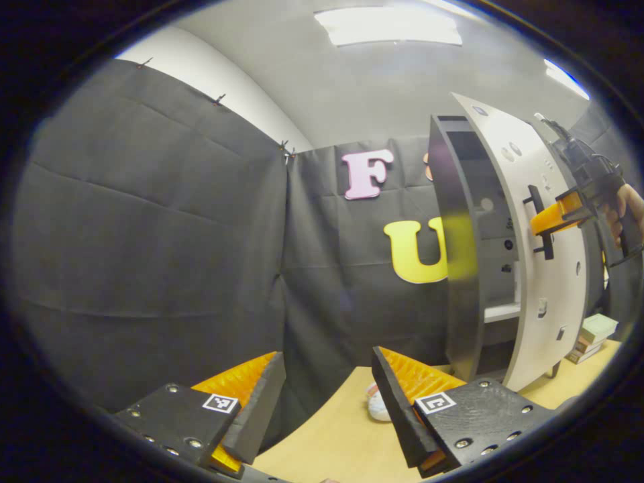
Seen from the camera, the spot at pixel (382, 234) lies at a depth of 40.2 inches.
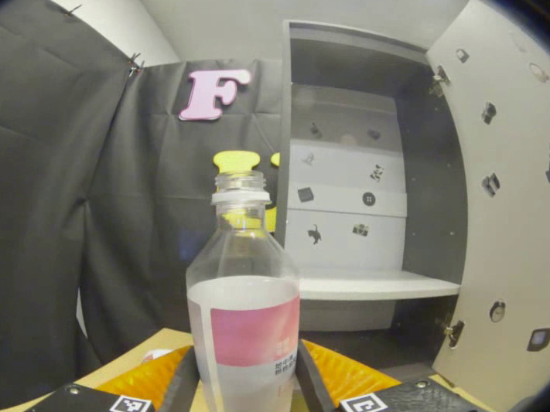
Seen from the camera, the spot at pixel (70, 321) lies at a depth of 24.7 inches.
